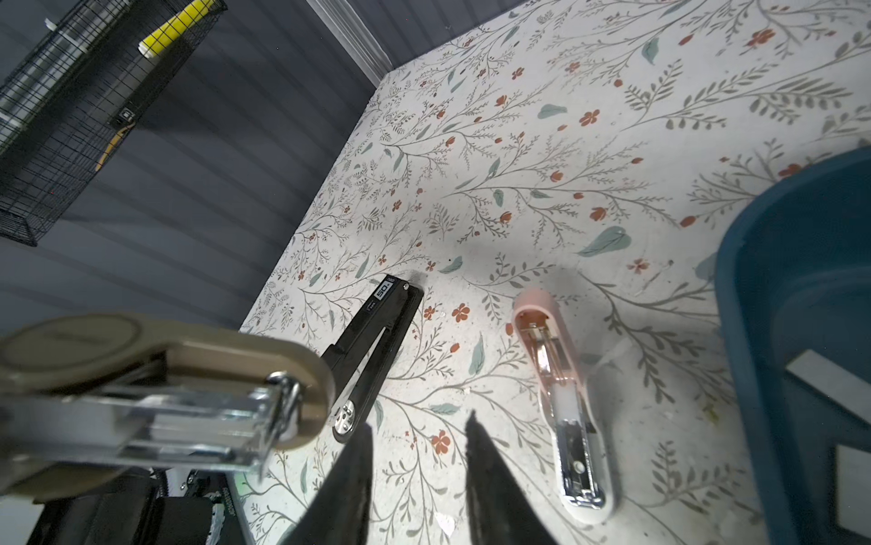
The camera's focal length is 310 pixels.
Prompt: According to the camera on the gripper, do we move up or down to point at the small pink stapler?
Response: down

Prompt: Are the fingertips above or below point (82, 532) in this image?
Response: above

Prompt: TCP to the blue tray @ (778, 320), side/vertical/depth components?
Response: 6.7in right; 0.1in up; 2.1in forward

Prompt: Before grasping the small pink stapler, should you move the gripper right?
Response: yes

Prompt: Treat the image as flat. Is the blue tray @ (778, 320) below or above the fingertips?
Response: above

